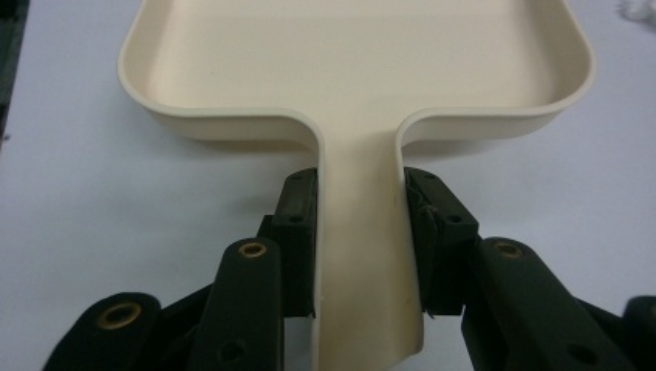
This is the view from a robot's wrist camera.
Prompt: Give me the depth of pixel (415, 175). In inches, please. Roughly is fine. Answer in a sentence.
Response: Measured from the camera, pixel (415, 175) is 4 in away.

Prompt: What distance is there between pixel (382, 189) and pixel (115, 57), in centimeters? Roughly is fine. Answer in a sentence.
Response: Taking depth into account, pixel (382, 189) and pixel (115, 57) are 16 cm apart.

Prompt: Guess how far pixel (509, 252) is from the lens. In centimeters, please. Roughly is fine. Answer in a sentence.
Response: Pixel (509, 252) appears at a camera distance of 7 cm.

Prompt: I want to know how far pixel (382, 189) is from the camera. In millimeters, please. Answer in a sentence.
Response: The range from the camera to pixel (382, 189) is 98 mm.

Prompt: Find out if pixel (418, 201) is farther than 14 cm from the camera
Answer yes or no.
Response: no

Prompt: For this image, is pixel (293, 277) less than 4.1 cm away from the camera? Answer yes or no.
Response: no

